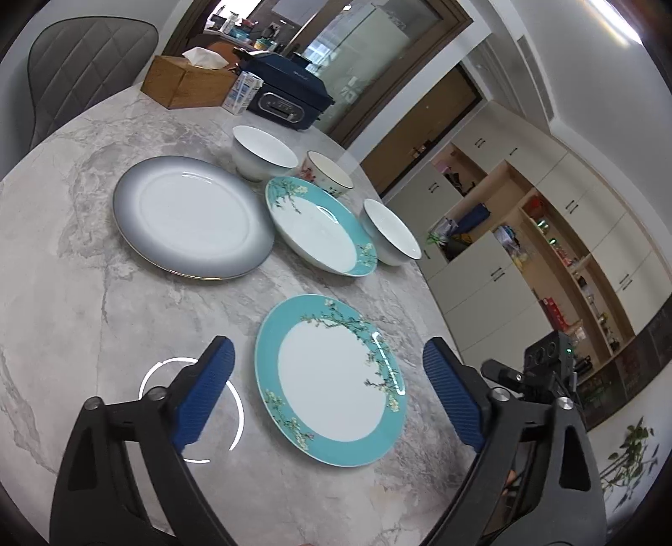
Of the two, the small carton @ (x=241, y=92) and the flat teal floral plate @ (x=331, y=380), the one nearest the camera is the flat teal floral plate.
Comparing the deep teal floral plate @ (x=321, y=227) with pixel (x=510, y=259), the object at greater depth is pixel (x=510, y=259).
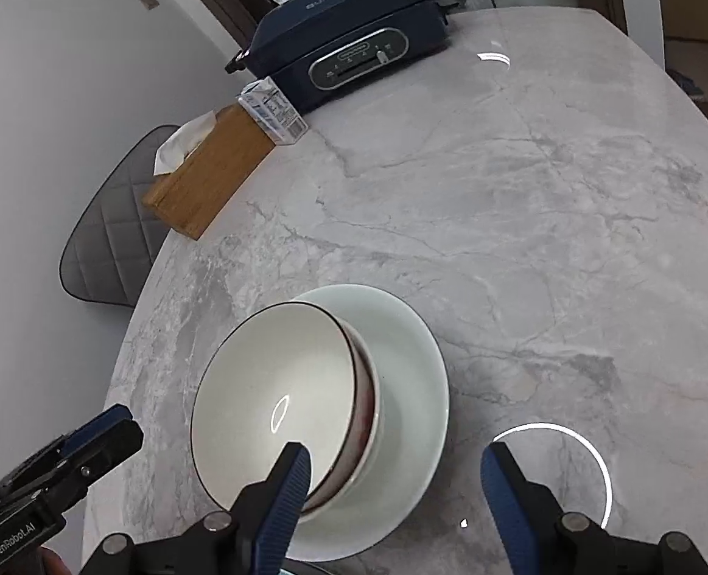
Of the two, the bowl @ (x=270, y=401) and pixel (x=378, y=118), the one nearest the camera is the bowl @ (x=270, y=401).
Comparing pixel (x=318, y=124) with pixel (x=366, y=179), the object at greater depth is pixel (x=318, y=124).
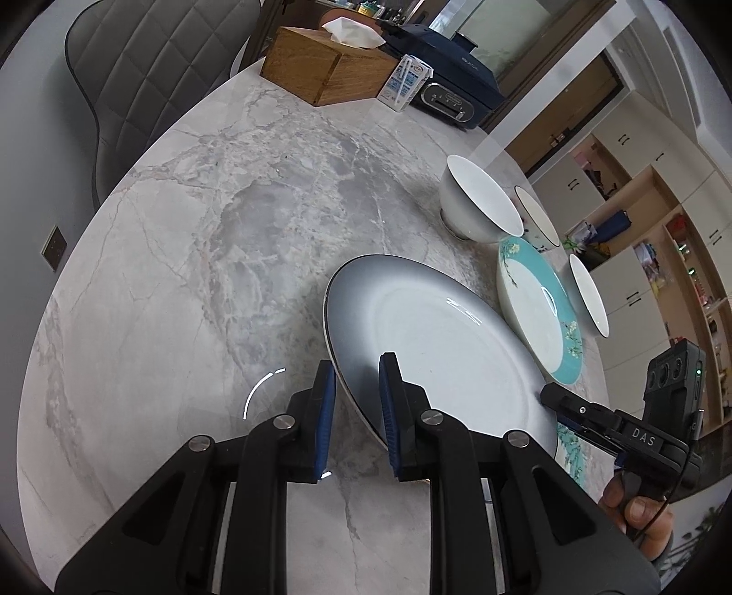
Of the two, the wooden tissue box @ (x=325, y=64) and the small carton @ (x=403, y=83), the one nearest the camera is the wooden tissue box.
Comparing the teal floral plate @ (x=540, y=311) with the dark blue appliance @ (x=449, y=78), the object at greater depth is the dark blue appliance.
